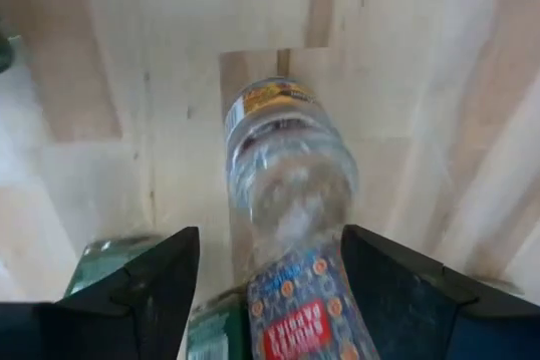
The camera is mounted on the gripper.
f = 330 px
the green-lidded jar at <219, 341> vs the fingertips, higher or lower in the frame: Lower.
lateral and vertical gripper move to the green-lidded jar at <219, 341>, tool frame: Left by 1 inch / down by 3 inches.
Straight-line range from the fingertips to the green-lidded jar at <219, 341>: 4 inches.
